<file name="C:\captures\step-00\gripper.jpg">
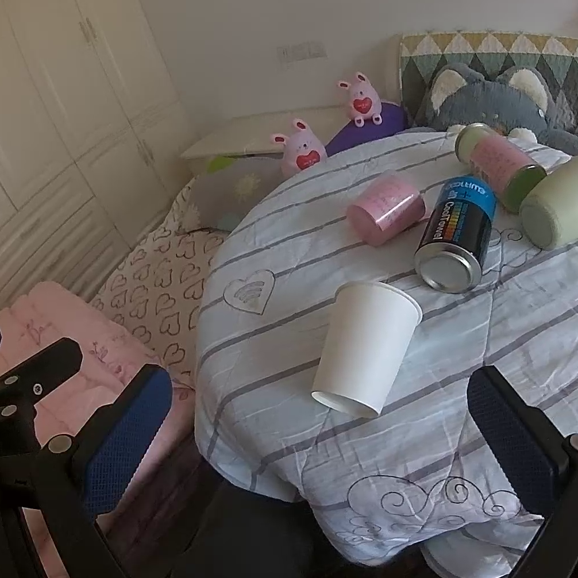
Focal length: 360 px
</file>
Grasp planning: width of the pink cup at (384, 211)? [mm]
84 millimeters
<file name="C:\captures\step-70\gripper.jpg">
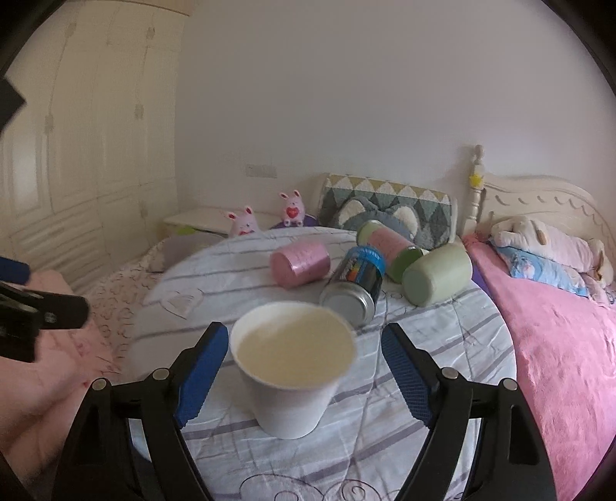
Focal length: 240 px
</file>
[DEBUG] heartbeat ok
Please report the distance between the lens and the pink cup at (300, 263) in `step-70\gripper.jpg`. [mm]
318 millimeters
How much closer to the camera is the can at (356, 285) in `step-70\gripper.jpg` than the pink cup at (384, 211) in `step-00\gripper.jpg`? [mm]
122 millimeters
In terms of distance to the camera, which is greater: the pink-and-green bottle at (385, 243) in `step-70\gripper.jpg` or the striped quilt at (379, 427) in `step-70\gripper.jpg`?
the pink-and-green bottle
